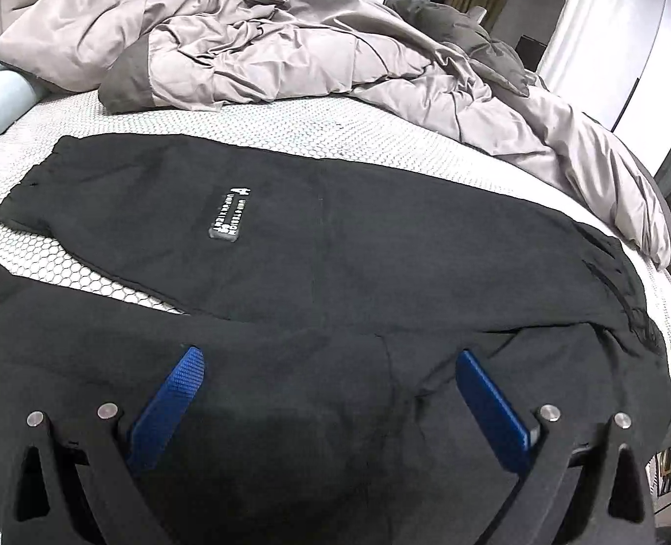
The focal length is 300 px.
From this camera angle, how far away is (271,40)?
1.567 feet

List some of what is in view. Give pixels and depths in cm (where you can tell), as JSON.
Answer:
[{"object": "white label", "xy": [229, 214]}, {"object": "crumpled grey duvet", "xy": [313, 44], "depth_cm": 48.8}, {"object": "white mattress", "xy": [288, 133]}]

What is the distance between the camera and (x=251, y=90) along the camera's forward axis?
17.74 inches

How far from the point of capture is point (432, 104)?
1.888 ft

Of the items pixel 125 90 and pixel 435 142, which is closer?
pixel 125 90

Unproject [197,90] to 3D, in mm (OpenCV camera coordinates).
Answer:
(-233, -305, 400)

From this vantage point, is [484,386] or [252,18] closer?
[484,386]

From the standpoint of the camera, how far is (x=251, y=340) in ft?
0.61

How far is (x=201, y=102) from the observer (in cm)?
42.0

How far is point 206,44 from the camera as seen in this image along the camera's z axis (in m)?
0.42

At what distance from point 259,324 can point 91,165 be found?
283mm

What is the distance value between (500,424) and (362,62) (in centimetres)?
68.1

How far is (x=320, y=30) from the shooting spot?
1.657ft

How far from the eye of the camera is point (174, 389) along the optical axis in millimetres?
88

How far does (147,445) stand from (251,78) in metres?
0.56

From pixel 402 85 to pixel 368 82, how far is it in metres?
0.08

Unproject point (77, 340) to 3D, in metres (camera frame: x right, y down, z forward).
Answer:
(-0.171, 0.047, 0.141)

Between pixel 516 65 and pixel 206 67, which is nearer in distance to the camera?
pixel 206 67
